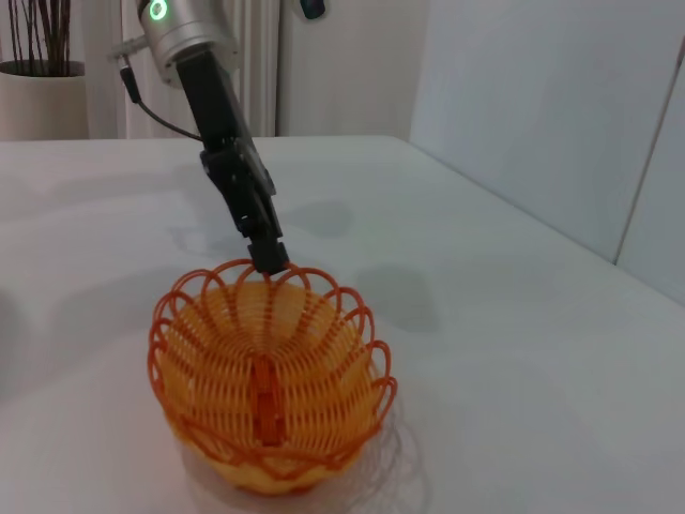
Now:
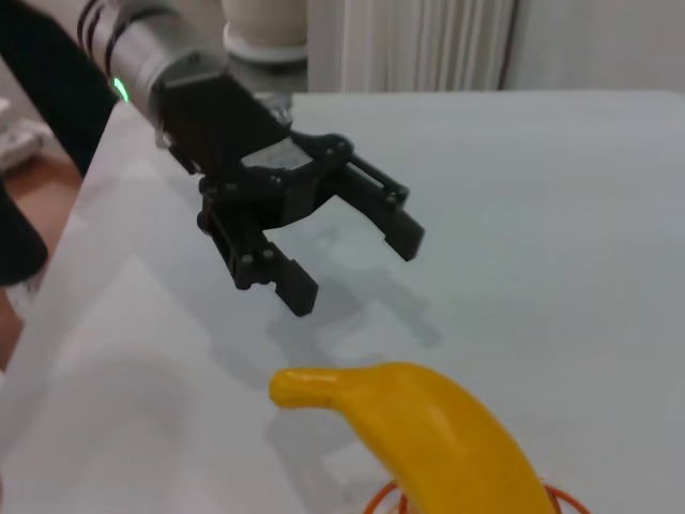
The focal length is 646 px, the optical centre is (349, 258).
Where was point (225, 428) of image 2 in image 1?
[55, 311]
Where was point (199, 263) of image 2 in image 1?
[14, 232]
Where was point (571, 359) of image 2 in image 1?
[326, 258]
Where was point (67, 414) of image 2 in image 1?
out of view
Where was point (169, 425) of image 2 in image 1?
[3, 313]
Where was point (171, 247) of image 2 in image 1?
out of view
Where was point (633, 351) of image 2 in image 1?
[368, 252]
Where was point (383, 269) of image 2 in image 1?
[180, 226]
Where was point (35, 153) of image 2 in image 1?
out of view
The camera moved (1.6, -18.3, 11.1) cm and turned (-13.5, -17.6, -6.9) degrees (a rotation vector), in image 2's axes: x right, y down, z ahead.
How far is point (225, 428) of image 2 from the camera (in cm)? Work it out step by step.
Same point in image 1: (55, 311)
Lens distortion: small
With the camera's turn undone = (55, 311) rotated by (13.5, 17.6, 6.9) degrees = (274, 137)
Shift in y = 137 - 428 = -291 px
Pixels from centre = 137 - 258 = -121 px
Depth = (focal length × move down - pixels from centre × move ahead) / shift = (646 × (-18.3) - (-121) × 11.1) / (-291) = (-11821.8 - (-1343.1)) / (-291) = -10478.7 / (-291) = 36.0 cm
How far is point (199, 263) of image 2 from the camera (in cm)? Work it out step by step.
Same point in image 1: (14, 232)
Lens distortion: small
With the camera's turn undone = (14, 232) rotated by (13.5, 17.6, 6.9) degrees = (243, 58)
Shift in y = 58 - 263 = -205 px
Pixels from centre = 58 - 258 = -200 px
Depth = (focal length × move down - pixels from centre × move ahead) / shift = (646 × (-18.3) - (-200) × 11.1) / (-205) = (-11821.8 - (-2220)) / (-205) = -9601.8 / (-205) = 46.8 cm
